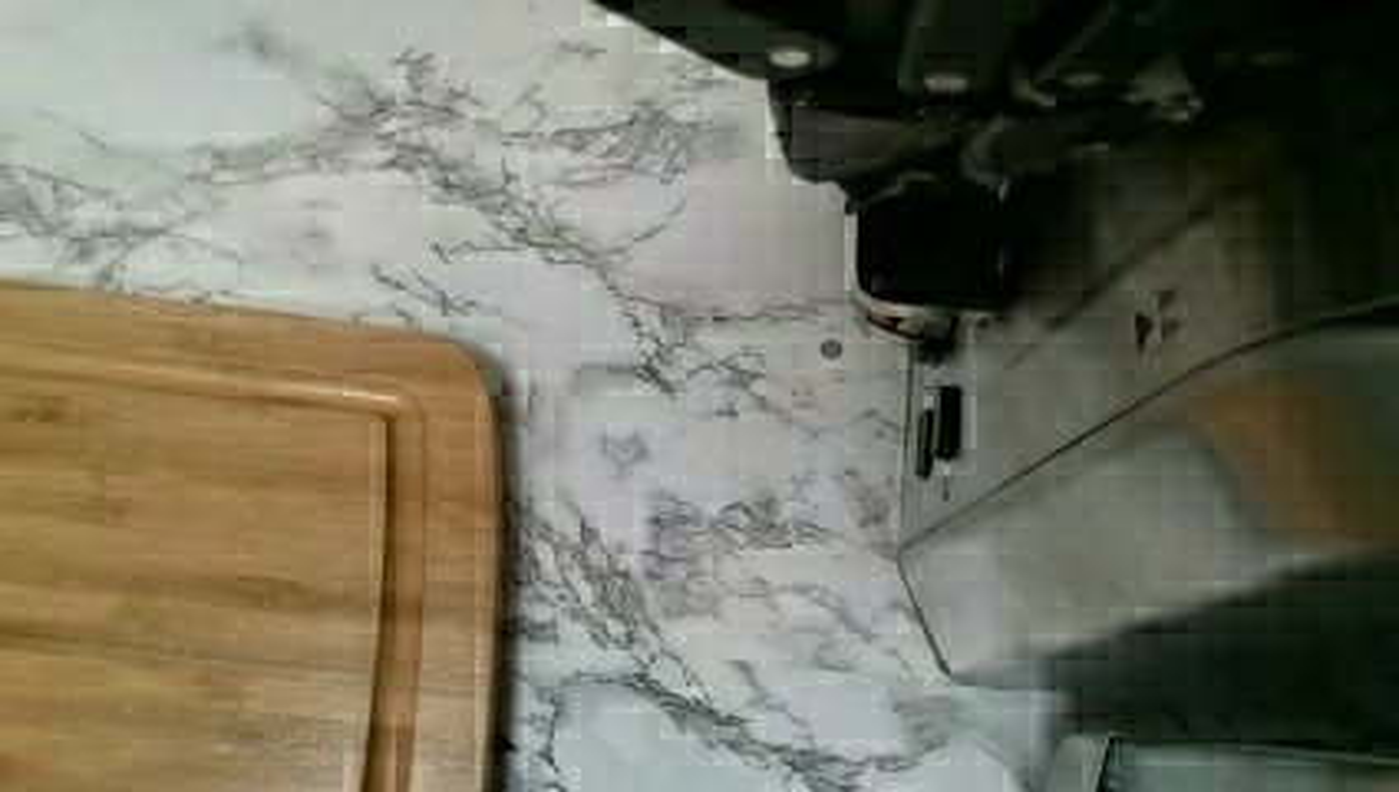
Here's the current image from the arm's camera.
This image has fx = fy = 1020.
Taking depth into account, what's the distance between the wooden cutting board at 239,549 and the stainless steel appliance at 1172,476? 200 mm
